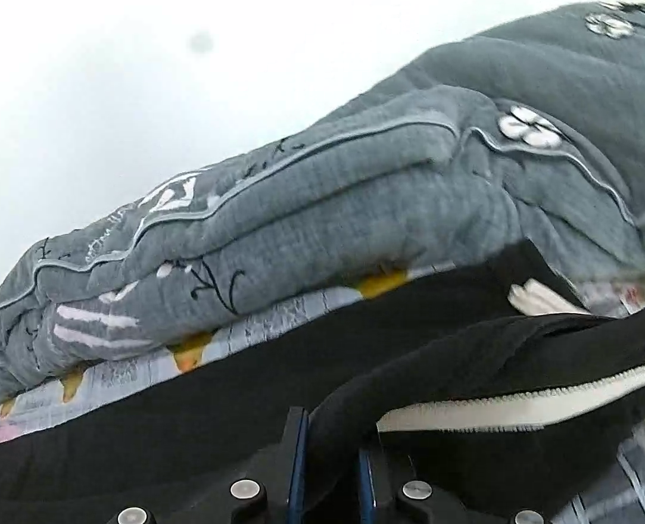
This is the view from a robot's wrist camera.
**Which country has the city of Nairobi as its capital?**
Nairobi is the capital of Kenya.

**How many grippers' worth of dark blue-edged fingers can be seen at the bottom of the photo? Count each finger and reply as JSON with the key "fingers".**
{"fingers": 2}

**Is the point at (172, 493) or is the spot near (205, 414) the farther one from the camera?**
The spot near (205, 414)

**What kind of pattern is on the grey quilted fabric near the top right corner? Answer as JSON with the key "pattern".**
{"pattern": "white flowers"}

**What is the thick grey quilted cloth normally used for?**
Covering a bed for warmth

